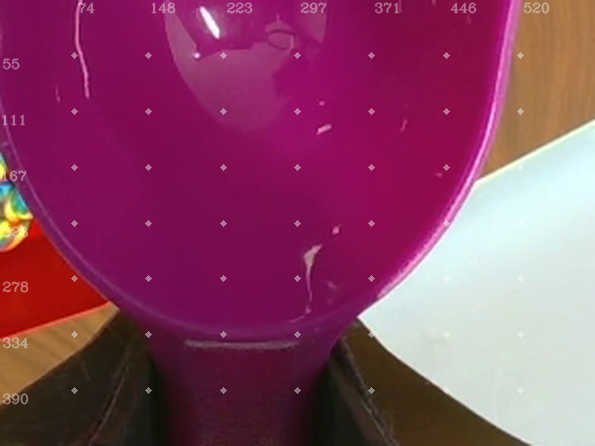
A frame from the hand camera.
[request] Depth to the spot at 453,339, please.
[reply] ~59.0 centimetres.
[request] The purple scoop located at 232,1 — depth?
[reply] ~8.8 centimetres.
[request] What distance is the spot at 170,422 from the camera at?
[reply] ~10.9 centimetres.
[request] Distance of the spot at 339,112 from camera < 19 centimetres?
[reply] Yes.
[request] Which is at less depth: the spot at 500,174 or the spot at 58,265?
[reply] The spot at 58,265.
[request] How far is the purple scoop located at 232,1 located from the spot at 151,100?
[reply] ~1.4 centimetres.
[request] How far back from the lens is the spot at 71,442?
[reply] ~7.7 centimetres.
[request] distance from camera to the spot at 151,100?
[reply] ~9.1 centimetres.
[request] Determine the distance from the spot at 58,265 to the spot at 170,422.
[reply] ~31.6 centimetres.
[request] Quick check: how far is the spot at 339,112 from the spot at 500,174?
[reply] ~58.6 centimetres.
